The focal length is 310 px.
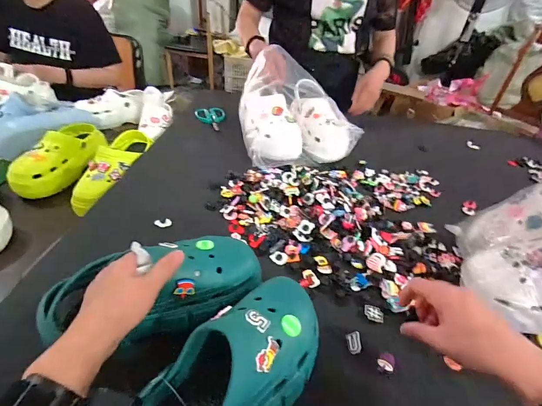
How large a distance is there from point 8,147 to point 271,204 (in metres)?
0.709

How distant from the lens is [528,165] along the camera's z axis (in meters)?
0.831

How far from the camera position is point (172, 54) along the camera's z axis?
98.25 inches

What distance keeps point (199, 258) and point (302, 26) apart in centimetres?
85.9

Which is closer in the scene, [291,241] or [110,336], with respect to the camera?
[110,336]

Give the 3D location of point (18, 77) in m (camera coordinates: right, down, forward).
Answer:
(-0.839, -0.416, 1.017)

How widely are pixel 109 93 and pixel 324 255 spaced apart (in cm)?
86.6

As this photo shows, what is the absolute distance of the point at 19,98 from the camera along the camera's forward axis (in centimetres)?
85.8

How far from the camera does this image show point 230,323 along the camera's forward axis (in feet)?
0.988

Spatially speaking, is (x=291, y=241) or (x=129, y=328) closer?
(x=129, y=328)

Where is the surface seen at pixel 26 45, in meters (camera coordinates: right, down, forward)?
(-0.919, -0.594, 1.155)

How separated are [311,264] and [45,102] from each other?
0.911 metres

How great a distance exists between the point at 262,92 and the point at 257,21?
36.6cm

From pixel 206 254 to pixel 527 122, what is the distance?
2191 mm

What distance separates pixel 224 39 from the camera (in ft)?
8.549

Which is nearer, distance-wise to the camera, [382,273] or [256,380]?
[256,380]

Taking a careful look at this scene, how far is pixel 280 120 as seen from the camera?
28.67 inches

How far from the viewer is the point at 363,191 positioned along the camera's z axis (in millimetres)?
679

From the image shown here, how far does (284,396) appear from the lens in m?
0.317

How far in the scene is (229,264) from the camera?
401 millimetres

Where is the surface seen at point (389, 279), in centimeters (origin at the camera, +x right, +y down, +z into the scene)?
(19.1, 12.3, 49.6)

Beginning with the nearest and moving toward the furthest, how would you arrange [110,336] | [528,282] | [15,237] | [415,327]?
[110,336], [415,327], [528,282], [15,237]

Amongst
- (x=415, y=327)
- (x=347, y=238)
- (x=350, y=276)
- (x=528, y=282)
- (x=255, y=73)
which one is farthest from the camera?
(x=255, y=73)
